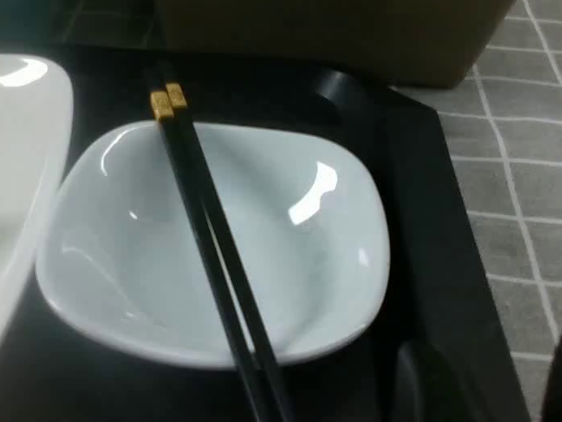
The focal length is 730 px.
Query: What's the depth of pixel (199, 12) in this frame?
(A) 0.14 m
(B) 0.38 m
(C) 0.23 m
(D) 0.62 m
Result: (B) 0.38 m
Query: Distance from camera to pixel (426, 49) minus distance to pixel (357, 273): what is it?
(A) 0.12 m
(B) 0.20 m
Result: (A) 0.12 m
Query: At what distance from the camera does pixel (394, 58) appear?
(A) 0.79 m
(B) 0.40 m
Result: (B) 0.40 m
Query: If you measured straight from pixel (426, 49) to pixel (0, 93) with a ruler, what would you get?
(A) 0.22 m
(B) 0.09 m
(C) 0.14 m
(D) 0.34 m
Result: (A) 0.22 m
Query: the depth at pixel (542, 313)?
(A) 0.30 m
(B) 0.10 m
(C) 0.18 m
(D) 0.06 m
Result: (A) 0.30 m
